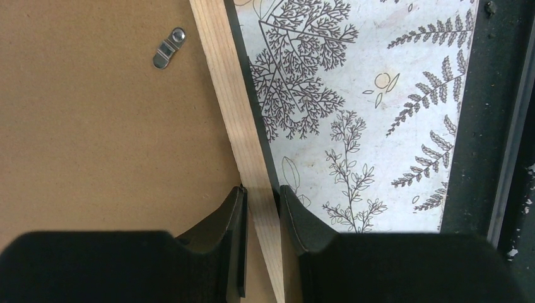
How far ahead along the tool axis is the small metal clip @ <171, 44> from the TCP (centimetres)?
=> 5 centimetres
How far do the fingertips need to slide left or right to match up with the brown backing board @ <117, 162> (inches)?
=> left by 3 inches
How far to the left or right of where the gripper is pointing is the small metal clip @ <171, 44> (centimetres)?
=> left by 5 centimetres
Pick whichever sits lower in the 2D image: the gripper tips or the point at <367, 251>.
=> the point at <367, 251>
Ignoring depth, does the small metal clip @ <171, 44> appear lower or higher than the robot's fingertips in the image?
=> higher
